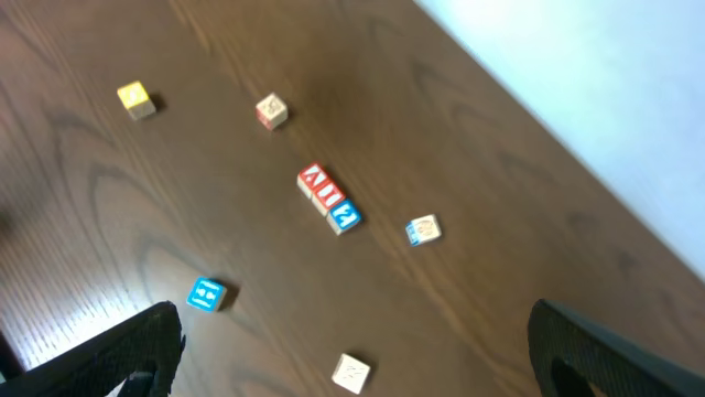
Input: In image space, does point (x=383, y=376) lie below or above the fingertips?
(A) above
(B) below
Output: B
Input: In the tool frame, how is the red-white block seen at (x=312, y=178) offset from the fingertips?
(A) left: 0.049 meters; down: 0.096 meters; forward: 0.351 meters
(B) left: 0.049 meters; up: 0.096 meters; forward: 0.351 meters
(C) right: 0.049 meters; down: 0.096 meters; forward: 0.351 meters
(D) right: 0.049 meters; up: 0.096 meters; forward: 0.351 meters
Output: A
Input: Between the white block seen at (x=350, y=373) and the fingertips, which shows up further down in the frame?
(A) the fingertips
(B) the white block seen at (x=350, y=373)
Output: B
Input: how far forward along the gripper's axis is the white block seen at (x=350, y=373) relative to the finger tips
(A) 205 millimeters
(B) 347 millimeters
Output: A
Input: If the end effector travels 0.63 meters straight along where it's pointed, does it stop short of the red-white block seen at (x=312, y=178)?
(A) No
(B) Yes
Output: A
